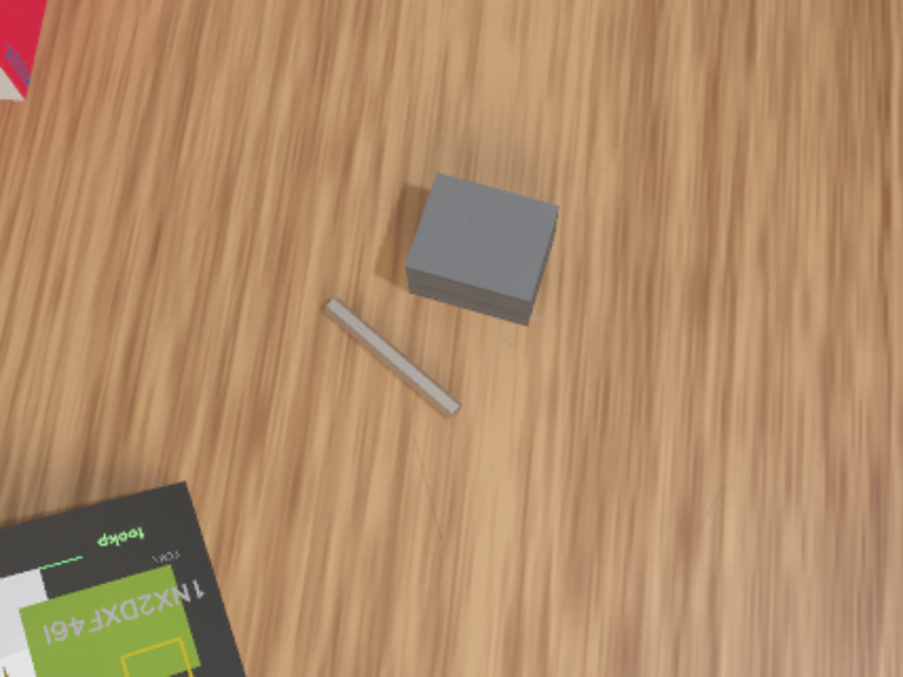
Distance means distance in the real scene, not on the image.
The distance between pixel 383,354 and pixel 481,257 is 3.9 cm.
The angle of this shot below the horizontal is 73°.
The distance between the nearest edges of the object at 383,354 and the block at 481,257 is 1.5 cm.
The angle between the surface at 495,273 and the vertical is 90°.
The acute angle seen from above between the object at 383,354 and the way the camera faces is 44°.
